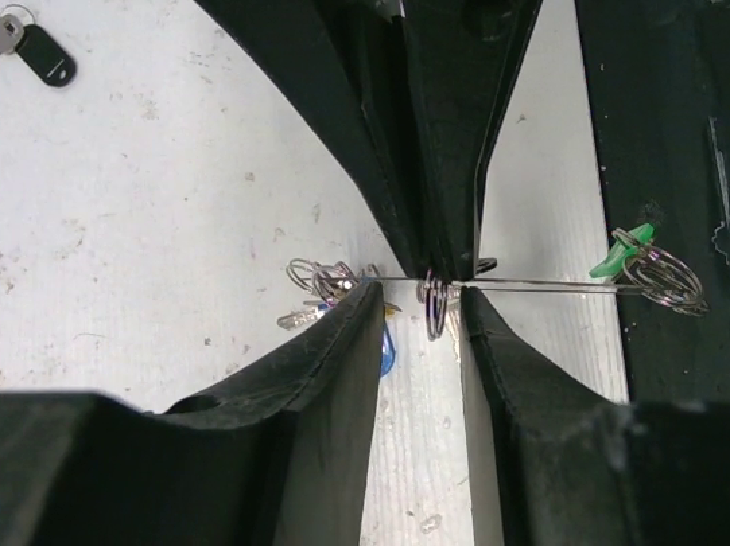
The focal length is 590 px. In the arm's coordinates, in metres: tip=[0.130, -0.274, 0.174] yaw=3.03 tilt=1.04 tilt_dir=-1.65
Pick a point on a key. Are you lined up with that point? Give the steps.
Key: at (4, 34)
Going straight down, the gripper lands at: (453, 308)
Offset right in the image ≈ -0.274 m
Offset up in the image ≈ 0.166 m
Image right, in the arm's axes = (cos(yaw), sin(yaw)) = (cos(3.03), sin(3.03)) = (-0.994, 0.111)
Image up, in the arm's axes = (-sin(yaw), cos(yaw)) = (-0.111, -0.994)
Move = offset right × image right + offset up × image up = -0.274 × (-0.994, 0.111) + 0.166 × (-0.111, -0.994) = (0.254, -0.195) m
Target = tip + move = (0.130, -0.274) + (0.254, -0.195) = (0.384, -0.469) m
Length of the move = √(0.254² + (-0.195)²) = 0.320 m
Lined up (within 0.02 m)? 0.320 ≥ 0.02, so no
